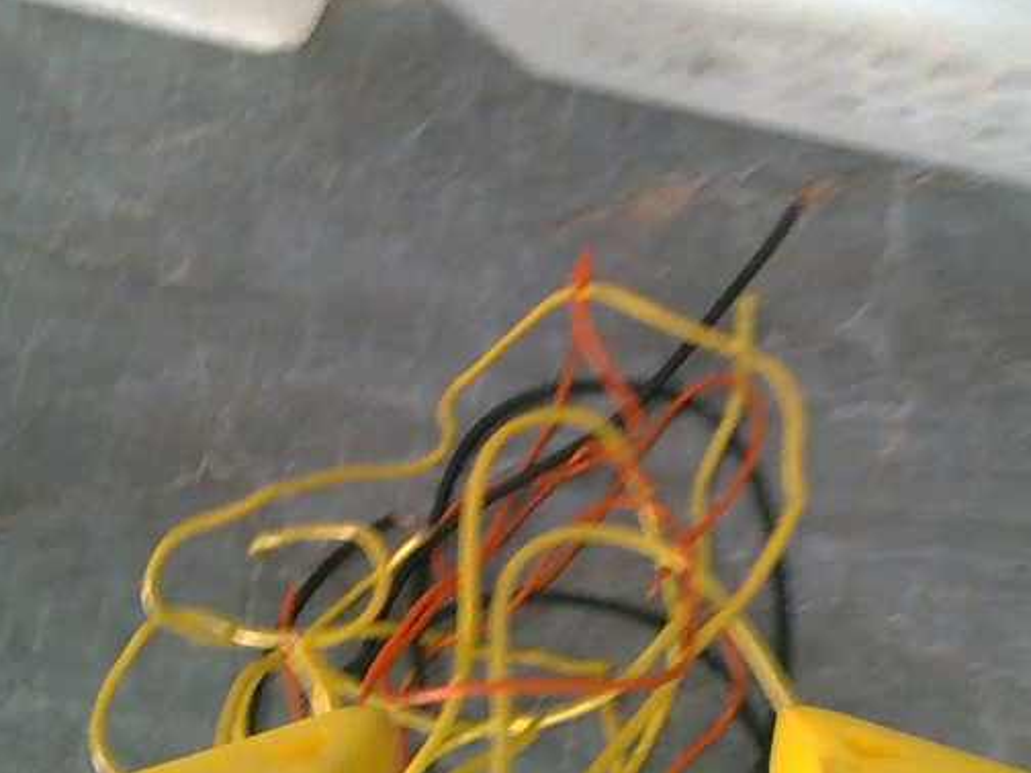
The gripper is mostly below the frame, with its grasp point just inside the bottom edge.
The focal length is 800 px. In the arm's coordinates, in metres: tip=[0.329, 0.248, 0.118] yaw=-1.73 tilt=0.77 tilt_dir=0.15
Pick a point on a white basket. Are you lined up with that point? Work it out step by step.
White basket: at (952, 70)
Going straight down, the gripper lands at: (704, 704)
Gap right in the image ≈ 0.058 m
Gap up in the image ≈ 0.108 m
Image right, in the arm's axes = (cos(yaw), sin(yaw)) = (cos(-1.73), sin(-1.73)) = (-0.159, -0.987)
Image up, in the arm's axes = (-sin(yaw), cos(yaw)) = (0.987, -0.159)
Move = gap right * image right + gap up * image up = 0.058 * (-0.159, -0.987) + 0.108 * (0.987, -0.159) = (0.097, -0.074) m
New position = tip + move = (0.329, 0.248) + (0.097, -0.074) = (0.426, 0.174) m
Length of the move = sqrt(0.097^2 + (-0.074)^2) = 0.122 m
Lined up (within 0.02 m)? 0.122 >= 0.02, so no
